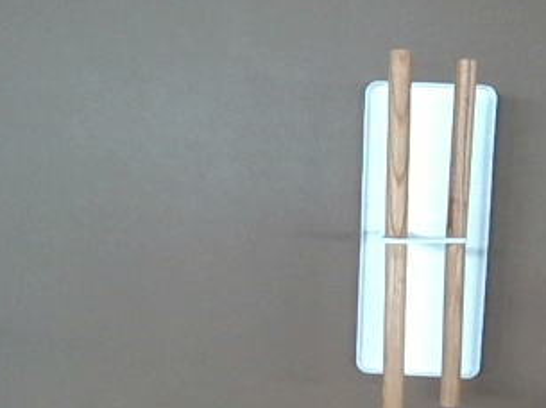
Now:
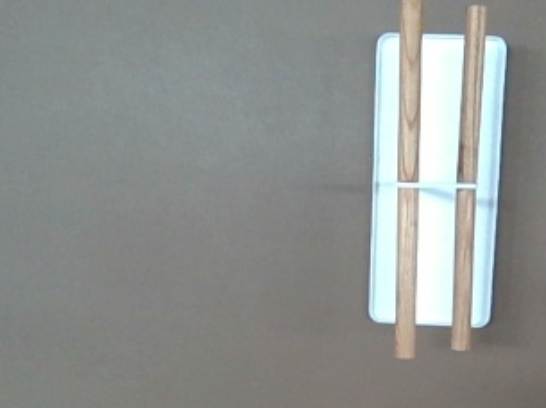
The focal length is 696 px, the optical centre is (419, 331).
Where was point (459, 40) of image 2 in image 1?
[448, 89]
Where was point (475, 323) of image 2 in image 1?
[465, 374]
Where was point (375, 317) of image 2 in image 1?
[362, 367]
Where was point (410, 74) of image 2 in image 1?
[399, 128]
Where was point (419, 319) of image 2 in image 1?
[408, 371]
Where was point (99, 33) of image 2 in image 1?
[82, 78]
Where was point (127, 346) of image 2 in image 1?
[108, 395]
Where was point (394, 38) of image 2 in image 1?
[383, 87]
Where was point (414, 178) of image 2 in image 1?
[402, 233]
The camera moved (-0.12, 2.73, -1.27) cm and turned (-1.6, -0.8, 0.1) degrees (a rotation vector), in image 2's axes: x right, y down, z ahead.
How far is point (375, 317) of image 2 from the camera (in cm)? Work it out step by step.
In image 1: (362, 367)
Lens distortion: small
Without the rotation = (362, 367) rotated by (1.6, 0.8, -0.1) degrees = (372, 348)
Shift in y = 348 - 317 = 31 px
Pixels from centre = 348 - 331 = 17 px
Depth = (focal length × move down - pixels from centre × move ahead) / shift = (696 × 2.73 - 17 × (-1.27)) / 31 = (1900.08 - (-21.59)) / 31 = 1921.67 / 31 = 62.0 cm
